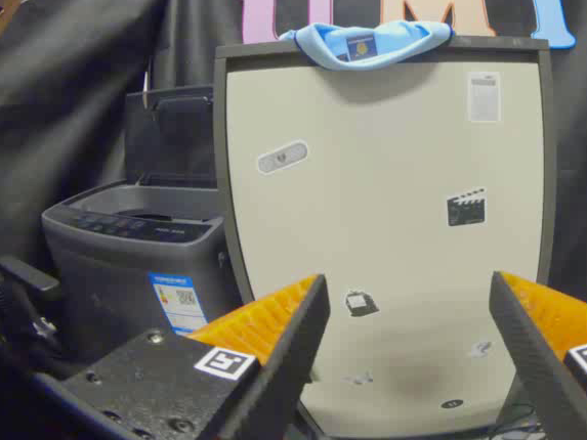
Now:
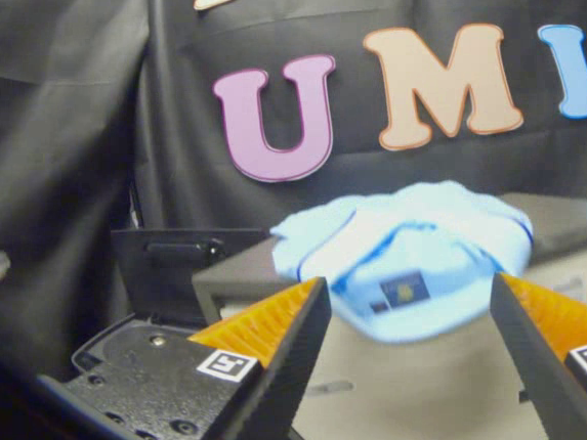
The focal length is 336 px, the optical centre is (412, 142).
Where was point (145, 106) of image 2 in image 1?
[175, 5]
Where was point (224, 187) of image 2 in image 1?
hidden
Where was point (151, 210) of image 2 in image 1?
[164, 85]
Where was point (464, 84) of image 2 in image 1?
[448, 2]
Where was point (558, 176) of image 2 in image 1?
hidden
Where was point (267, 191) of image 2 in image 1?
hidden
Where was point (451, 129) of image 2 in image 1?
hidden
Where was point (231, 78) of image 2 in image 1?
out of view
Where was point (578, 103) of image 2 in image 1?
[549, 35]
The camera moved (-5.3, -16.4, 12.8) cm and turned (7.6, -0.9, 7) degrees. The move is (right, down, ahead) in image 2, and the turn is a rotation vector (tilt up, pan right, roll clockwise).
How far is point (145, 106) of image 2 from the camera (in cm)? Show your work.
In image 1: (175, 5)
Lens distortion: too large to triangulate
Depth ~ 64.2 cm
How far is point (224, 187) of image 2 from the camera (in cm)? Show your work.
In image 1: hidden, so can't triangulate
Depth ~ 68.6 cm
